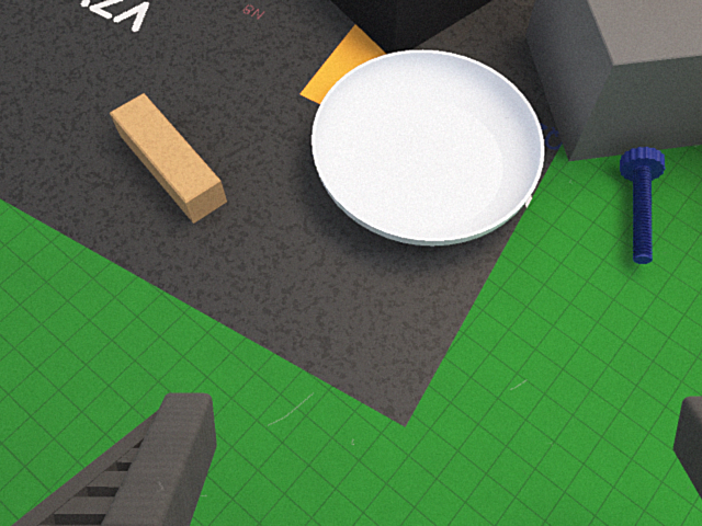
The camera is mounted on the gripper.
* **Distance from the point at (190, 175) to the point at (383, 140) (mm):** 89 mm
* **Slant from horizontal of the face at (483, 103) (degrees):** 36 degrees
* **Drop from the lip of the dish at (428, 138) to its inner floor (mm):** 17 mm
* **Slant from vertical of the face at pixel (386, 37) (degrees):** 0 degrees
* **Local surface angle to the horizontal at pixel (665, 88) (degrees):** 90 degrees
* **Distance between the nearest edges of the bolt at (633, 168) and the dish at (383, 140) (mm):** 38 mm
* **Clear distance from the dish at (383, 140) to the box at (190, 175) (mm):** 40 mm
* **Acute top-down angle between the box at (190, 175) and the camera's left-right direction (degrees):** 51 degrees
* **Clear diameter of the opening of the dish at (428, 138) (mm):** 98 mm
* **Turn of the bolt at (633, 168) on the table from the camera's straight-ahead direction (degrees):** 10 degrees
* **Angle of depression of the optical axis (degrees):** 63 degrees
